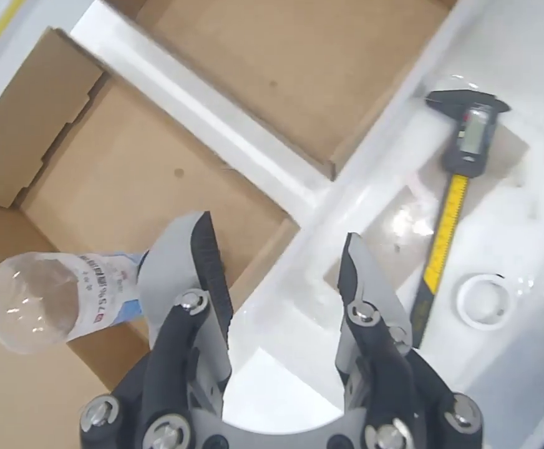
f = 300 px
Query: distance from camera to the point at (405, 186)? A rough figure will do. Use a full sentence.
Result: In this image, the depth of the point at (405, 186) is roughly 0.27 m.
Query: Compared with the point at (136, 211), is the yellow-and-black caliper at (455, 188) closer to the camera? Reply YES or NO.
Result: YES
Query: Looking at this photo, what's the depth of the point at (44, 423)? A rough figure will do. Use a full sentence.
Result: The camera sees the point at (44, 423) at a depth of 0.29 m.
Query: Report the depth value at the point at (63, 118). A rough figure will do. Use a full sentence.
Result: The depth of the point at (63, 118) is 0.34 m.
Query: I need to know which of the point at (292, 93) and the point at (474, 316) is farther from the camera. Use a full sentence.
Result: Of the pair the point at (292, 93) and the point at (474, 316), the one farther out is the point at (292, 93).
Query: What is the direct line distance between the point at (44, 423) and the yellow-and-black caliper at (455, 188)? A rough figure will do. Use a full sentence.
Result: The vector from the point at (44, 423) to the yellow-and-black caliper at (455, 188) has a length of 0.47 m.
